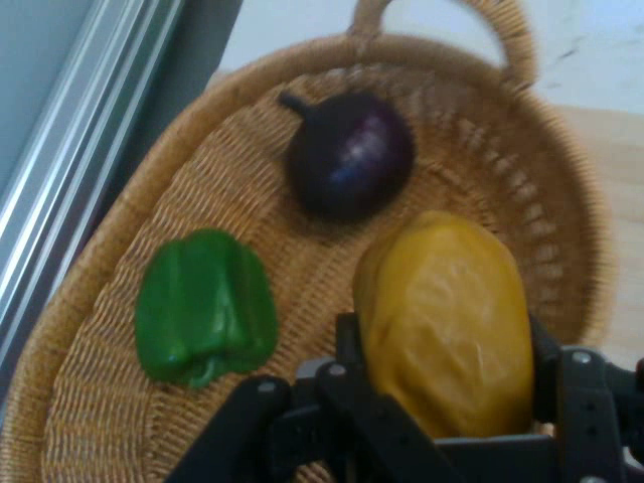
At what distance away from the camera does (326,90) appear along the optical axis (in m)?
0.390

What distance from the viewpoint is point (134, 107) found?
1.538 ft

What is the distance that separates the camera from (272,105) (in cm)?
38.8

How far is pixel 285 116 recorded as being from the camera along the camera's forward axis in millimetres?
393

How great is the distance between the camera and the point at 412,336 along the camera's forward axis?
150 millimetres

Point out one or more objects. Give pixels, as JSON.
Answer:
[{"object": "yellow bell pepper", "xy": [442, 312]}, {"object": "onion", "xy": [352, 155]}, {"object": "basket", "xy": [502, 141]}, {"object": "green bell pepper", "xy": [205, 308]}]
